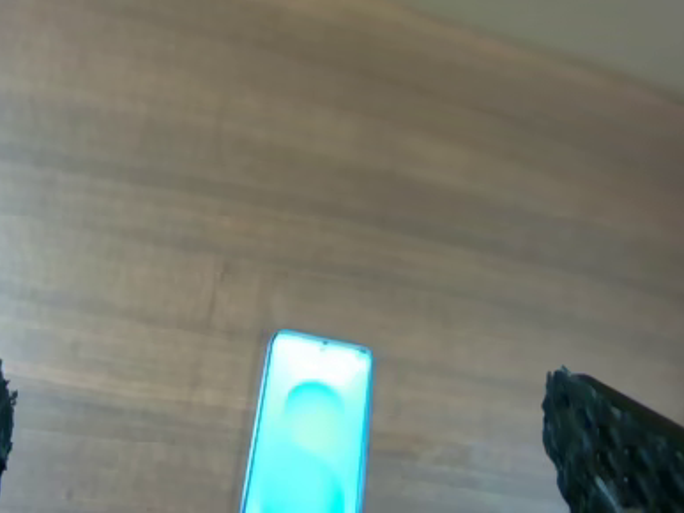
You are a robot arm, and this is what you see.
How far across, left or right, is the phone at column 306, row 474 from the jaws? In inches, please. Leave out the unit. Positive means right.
+0.4
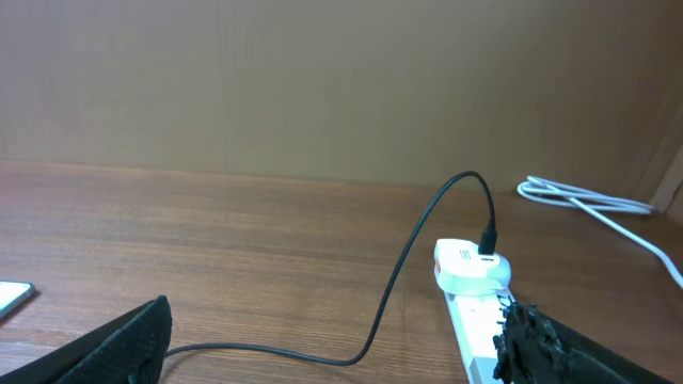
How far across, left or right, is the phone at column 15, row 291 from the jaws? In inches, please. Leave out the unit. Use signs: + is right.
-12.4
